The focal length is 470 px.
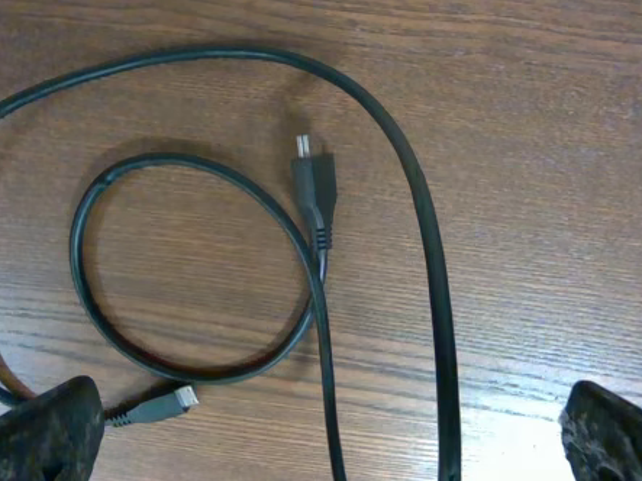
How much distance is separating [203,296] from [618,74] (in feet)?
0.709

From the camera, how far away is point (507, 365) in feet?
0.741

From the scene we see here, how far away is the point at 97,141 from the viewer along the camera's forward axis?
22.2 centimetres

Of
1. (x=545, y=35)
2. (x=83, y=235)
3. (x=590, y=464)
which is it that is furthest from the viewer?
(x=83, y=235)

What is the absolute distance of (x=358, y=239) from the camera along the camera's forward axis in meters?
0.221

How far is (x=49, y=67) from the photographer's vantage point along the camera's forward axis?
218 millimetres

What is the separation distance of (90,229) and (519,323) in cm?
21.1

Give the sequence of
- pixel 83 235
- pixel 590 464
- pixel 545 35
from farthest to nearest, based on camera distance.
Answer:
pixel 83 235, pixel 545 35, pixel 590 464

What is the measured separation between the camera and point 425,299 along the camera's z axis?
0.223 m

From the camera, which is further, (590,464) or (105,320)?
(105,320)

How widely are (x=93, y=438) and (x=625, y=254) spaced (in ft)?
0.743

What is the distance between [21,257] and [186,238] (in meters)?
0.083

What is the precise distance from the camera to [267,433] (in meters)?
0.237

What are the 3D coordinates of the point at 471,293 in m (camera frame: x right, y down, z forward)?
(0.072, 0.025, 0.222)

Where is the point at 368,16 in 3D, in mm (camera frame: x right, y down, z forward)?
(21, -99, 208)

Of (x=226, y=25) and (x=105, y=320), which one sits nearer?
(x=226, y=25)

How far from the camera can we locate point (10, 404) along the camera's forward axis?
0.240 m

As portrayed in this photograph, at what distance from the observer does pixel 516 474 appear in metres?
0.233

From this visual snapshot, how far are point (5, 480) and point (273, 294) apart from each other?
0.160 m

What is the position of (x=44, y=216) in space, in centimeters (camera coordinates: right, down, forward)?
(-13.3, -1.1, 22.8)

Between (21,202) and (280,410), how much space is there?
161mm

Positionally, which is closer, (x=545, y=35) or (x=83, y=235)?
(x=545, y=35)

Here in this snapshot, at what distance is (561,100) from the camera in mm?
208
